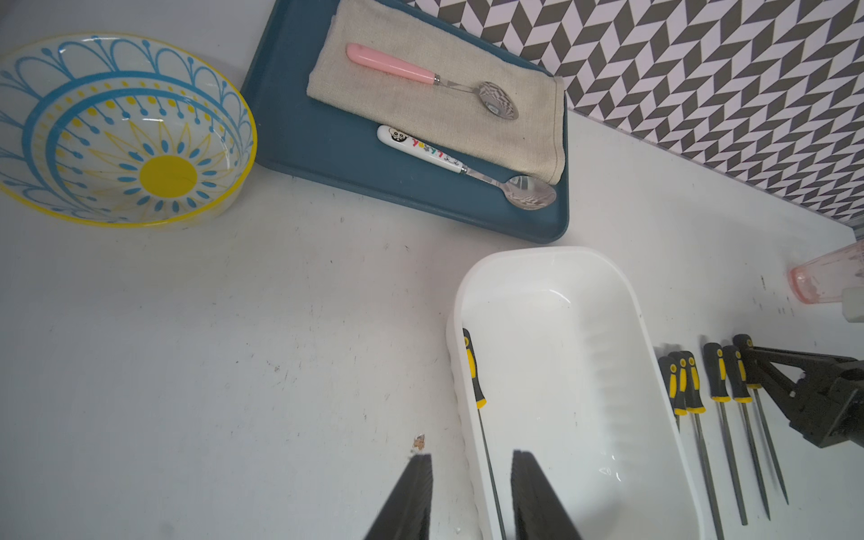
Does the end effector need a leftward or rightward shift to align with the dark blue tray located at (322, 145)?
left
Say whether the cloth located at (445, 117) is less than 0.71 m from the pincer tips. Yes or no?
yes
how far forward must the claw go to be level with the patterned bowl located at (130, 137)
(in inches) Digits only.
7.4
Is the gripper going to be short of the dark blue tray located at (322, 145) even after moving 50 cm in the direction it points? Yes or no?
no
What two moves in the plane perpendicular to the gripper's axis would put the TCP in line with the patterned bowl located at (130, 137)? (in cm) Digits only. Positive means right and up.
[-24.0, 7.8]
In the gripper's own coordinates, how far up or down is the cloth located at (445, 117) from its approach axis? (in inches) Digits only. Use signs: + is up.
3.6
